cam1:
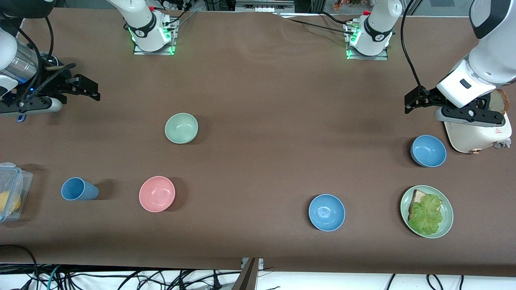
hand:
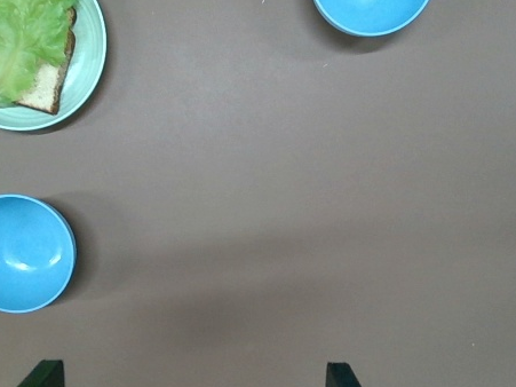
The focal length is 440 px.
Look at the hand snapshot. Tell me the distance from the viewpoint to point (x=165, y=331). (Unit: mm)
542
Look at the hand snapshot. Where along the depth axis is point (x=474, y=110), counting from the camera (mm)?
544
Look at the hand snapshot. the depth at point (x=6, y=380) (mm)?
532
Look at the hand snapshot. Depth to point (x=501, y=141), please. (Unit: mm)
550
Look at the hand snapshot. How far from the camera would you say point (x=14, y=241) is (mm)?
502
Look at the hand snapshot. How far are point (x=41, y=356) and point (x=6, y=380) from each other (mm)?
57
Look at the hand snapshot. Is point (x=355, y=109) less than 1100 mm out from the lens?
yes
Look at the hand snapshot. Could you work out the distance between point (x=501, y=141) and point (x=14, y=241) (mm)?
592
